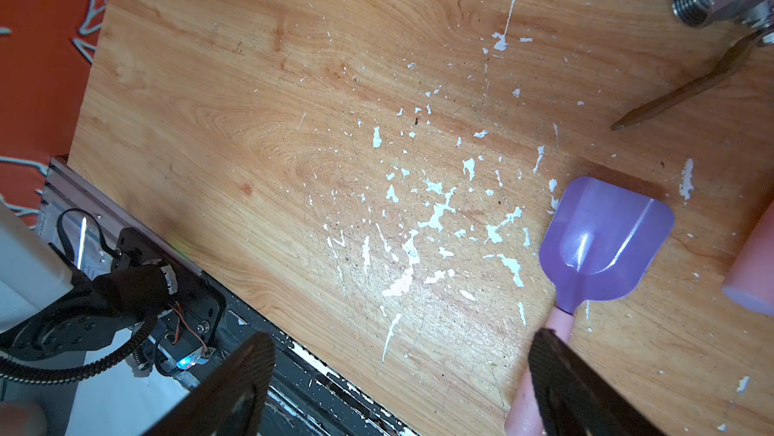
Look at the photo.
The gripper's remaining advance to be level with the purple shovel at <610, 228> is 0.12 m.
Lining up the fingers on the pink handle at <524, 422> means moving them 0.09 m to the right and 0.17 m down.
The camera sees the pink handle at <524, 422> at a depth of 0.22 m.
Aligning the TCP with the purple shovel at <610, 228> requires a shift to the right.
